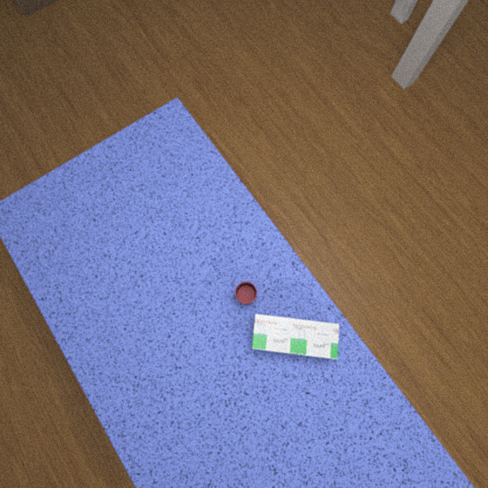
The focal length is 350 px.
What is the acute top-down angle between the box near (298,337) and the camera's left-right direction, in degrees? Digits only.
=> 7
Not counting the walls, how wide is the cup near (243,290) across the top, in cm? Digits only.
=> 5.7
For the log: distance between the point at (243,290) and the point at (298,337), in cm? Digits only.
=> 20.9
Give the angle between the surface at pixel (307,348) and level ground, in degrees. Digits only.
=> 0
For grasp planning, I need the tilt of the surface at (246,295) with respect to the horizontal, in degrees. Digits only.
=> 0
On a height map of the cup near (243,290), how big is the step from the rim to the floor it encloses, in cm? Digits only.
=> 5.8
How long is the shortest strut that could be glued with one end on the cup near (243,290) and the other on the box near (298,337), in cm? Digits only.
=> 3.4
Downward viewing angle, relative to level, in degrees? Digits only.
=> 75
